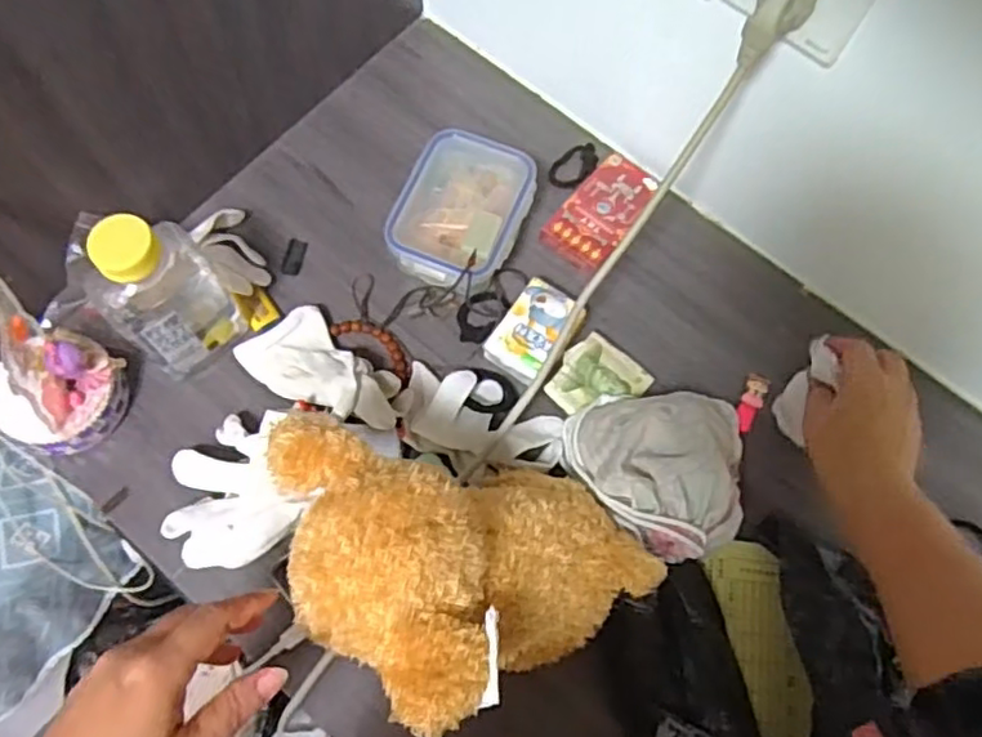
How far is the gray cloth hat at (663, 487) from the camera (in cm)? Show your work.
Endpoints: (561, 464), (741, 464)
Physical size ≈ 13.0 cm
Size in pixels = 741 - 561 = 180 px
Focal length ≈ 770 px
Distance = focal length × physical size / size in pixels = 770 × 13.0 / 180 = 55.6 cm
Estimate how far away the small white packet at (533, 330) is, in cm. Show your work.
Endpoints: (552, 284), (500, 368)
Physical size ≈ 7.8 cm
Size in pixels = √((552 - 500)² + (368 - 284)²) = 99 px
Distance = focal length × physical size / size in pixels = 770 × 7.8 / 99 = 60.7 cm
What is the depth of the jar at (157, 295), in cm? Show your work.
Endpoints: (83, 213), (208, 358)
Physical size ≈ 13.6 cm
Size in pixels = √((208 - 83)² + (358 - 213)²) = 191 px
Distance = focal length × physical size / size in pixels = 770 × 13.6 / 191 = 54.8 cm
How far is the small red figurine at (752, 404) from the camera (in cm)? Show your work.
Endpoints: (762, 377), (741, 434)
Physical size ≈ 4.9 cm
Size in pixels = √((762 - 741)² + (434 - 377)²) = 61 px
Distance = focal length × physical size / size in pixels = 770 × 4.9 / 61 = 61.9 cm
